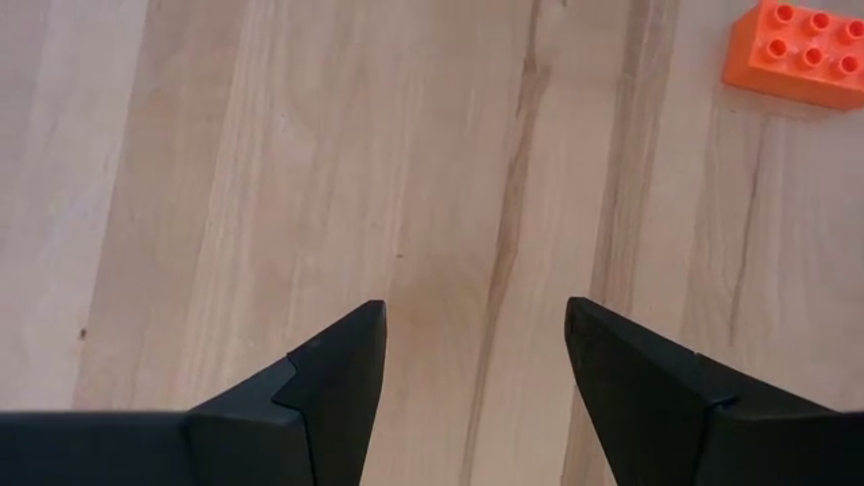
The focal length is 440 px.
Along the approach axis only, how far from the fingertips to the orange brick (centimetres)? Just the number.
11.5
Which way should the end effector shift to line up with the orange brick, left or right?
right
